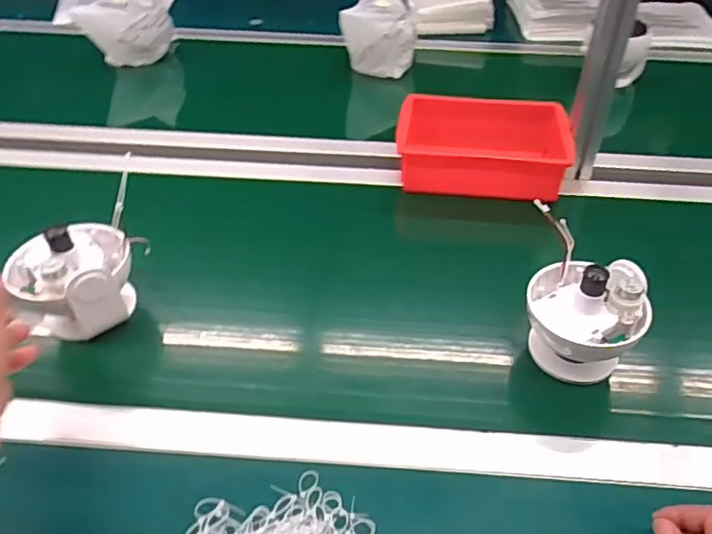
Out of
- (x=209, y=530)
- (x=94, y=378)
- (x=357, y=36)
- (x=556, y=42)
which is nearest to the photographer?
(x=209, y=530)

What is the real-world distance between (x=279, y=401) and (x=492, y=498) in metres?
0.317

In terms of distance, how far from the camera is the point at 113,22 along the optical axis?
1089 mm

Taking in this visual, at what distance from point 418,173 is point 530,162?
15.3 centimetres

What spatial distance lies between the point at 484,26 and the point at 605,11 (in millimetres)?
587

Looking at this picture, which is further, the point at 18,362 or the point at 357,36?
the point at 357,36

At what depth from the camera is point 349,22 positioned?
1.043 m

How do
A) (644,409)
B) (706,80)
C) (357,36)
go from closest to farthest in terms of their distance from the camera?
(644,409) → (357,36) → (706,80)

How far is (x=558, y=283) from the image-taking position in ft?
1.916

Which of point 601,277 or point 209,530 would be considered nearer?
point 209,530

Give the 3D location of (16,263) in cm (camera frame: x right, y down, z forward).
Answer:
(-34.7, -0.4, 62.3)

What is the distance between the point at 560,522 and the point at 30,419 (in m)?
0.534

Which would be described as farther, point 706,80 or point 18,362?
point 706,80

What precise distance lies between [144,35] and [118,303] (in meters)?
0.688

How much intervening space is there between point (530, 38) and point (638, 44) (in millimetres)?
258

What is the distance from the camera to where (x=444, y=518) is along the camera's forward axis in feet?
1.575

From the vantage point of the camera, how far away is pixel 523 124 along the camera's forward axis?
85.5cm

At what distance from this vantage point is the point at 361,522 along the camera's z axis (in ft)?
1.557

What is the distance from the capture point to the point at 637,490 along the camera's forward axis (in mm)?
548

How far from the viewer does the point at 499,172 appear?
78.8 cm

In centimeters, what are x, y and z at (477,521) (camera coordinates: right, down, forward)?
(10.2, 21.3, 47.6)

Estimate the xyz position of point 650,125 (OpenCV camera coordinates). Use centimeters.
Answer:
(79.0, -38.0, 149.0)

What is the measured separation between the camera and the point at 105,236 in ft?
2.161
